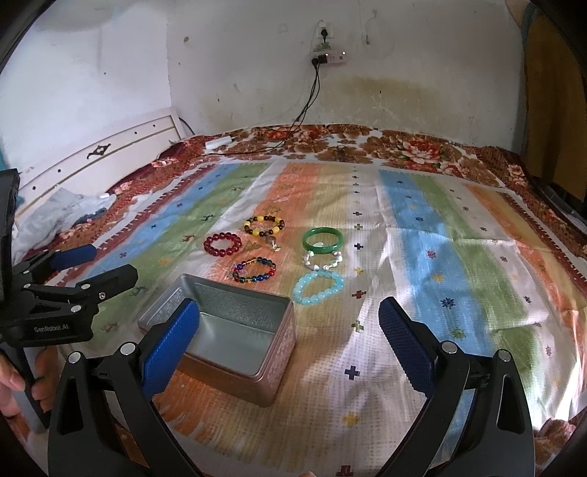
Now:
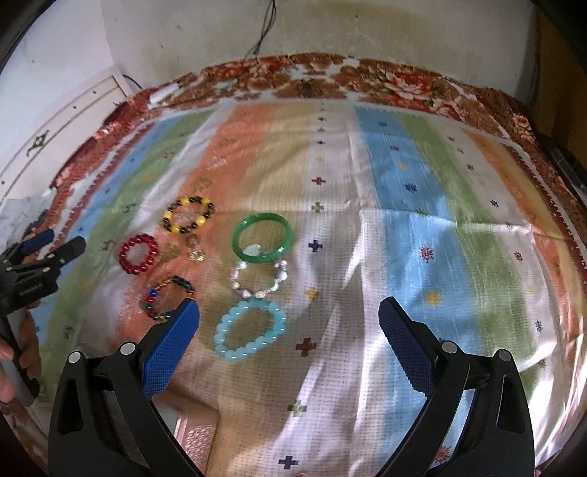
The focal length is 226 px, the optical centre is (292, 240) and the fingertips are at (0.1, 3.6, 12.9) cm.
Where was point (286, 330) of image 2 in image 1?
[344, 286]
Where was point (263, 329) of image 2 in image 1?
[328, 286]
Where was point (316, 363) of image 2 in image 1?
[367, 300]
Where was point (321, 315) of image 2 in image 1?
[366, 280]
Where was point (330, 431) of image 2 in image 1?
[381, 349]
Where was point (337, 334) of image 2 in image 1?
[378, 287]
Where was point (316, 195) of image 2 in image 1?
[356, 220]
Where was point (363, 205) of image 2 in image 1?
[387, 225]
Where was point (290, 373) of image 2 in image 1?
[350, 308]
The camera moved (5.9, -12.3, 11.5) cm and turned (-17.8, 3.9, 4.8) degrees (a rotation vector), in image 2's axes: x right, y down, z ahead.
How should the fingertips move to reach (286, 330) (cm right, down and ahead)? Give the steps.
In image 1: (344, 286)
Lens distortion: small
Corrected for the turn = (344, 286) rotated by (17.8, -3.9, -4.8) degrees = (328, 211)
Disparity in y = 211 - 330 = -119 px
Pixels from centre = 211 - 240 = -29 px
Depth = (focal length * move down - pixels from centre * move ahead) / disparity = (226 * (-12.3) - (-29) * 11.5) / (-119) = (-2779.8 - (-333.5)) / (-119) = -2446.3 / (-119) = 20.6 cm
Right of the camera: about -0.6 cm
Down from the camera: about 8.6 cm
Offset = (right, down, depth) - fingertips = (-0.6, 8.6, 20.6) - (0.1, 3.6, 12.9) = (-0.7, 5.0, 7.7) cm
Between the fingers? no
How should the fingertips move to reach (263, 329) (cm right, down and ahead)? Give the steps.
In image 1: (328, 286)
Lens distortion: small
Corrected for the turn = (328, 286) rotated by (17.8, -3.9, -4.8) degrees = (313, 213)
Disparity in y = 213 - 329 = -116 px
Pixels from centre = 213 - 240 = -27 px
Depth = (focal length * move down - pixels from centre * move ahead) / disparity = (226 * (-12.3) - (-27) * 11.5) / (-116) = (-2779.8 - (-310.5)) / (-116) = -2469.3 / (-116) = 21.3 cm
Right of the camera: about -2.9 cm
Down from the camera: about 8.9 cm
Offset = (right, down, depth) - fingertips = (-2.9, 8.9, 21.3) - (0.1, 3.6, 12.9) = (-3.0, 5.3, 8.4) cm
Between the fingers? no
